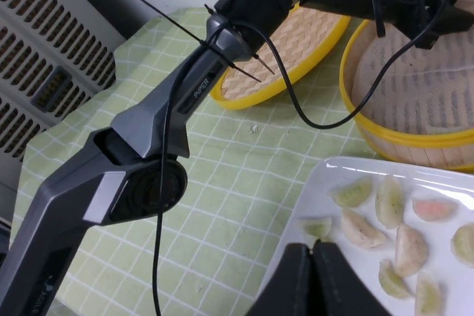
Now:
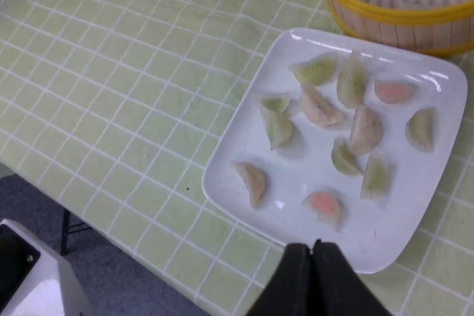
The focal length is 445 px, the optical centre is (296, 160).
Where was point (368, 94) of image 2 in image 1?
[407, 213]
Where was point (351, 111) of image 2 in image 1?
[393, 232]
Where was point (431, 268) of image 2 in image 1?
out of view
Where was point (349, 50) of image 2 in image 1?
[383, 173]
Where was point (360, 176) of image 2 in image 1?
[411, 299]
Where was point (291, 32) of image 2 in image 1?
[326, 161]
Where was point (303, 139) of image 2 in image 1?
[349, 263]
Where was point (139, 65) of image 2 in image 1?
[189, 201]
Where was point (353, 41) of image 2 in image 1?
[386, 164]
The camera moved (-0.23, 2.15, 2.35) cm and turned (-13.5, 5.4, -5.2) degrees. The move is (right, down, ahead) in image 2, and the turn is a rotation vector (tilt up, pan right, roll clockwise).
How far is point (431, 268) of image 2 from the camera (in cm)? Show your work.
Same point in image 1: out of view, so can't triangulate
Estimated depth ≈ 41.6 cm
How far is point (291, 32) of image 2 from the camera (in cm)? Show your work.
Same point in image 1: (326, 161)
Lens distortion: small
Without the rotation = (326, 161) rotated by (13.5, -5.4, 5.2) degrees = (289, 55)
Disparity in y = 55 - 32 = 23 px
Pixels from centre = 55 - 160 = -105 px
Depth = (focal length * move down - pixels from centre * move ahead) / disparity = (445 * 2.15 - (-105) * 2.35) / 23 = (956.75 - (-246.75)) / 23 = 1203.5 / 23 = 52.3 cm
